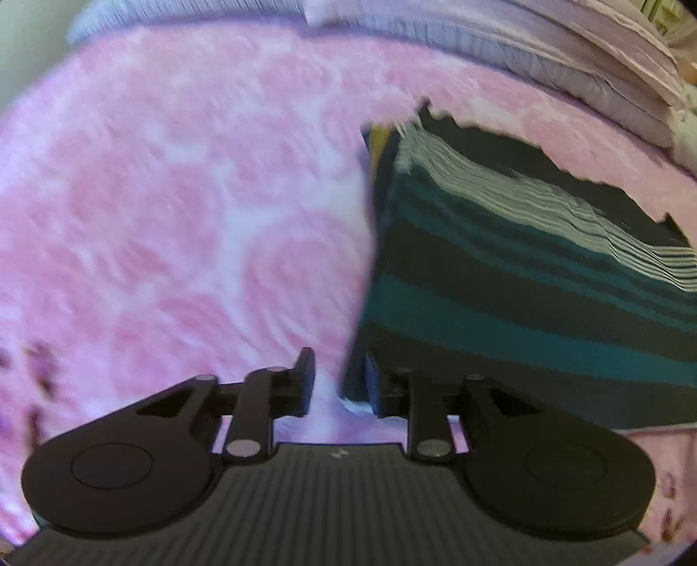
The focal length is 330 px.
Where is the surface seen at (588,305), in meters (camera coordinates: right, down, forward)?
(0.219, 0.028, 0.226)

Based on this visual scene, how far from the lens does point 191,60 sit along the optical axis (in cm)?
37.1

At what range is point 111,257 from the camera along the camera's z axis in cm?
21.5

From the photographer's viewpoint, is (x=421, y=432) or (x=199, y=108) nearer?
(x=421, y=432)

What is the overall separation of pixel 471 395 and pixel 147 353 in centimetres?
19.8

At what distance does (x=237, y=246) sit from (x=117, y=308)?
0.106 meters

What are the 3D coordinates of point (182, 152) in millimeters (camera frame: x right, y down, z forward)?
(-159, -122, 280)

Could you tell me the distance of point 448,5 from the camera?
1.148 ft

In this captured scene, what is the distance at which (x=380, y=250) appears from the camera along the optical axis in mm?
224

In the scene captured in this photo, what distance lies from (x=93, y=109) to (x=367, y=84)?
15.13 inches

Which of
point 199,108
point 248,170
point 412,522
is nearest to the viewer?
point 412,522

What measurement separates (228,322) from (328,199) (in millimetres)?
128

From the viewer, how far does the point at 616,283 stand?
23.4 centimetres

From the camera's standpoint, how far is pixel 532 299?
224 millimetres

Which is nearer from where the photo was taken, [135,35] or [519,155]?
[519,155]

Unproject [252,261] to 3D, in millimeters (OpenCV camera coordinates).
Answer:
(-65, -10, 230)

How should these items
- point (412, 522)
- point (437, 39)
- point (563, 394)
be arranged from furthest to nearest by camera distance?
point (437, 39) > point (563, 394) > point (412, 522)

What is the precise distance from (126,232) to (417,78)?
39.2cm

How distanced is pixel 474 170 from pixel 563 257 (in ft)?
0.375

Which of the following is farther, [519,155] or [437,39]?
[437,39]

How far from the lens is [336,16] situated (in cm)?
38.8

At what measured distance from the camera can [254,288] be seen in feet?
0.722

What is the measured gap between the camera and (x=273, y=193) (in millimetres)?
263
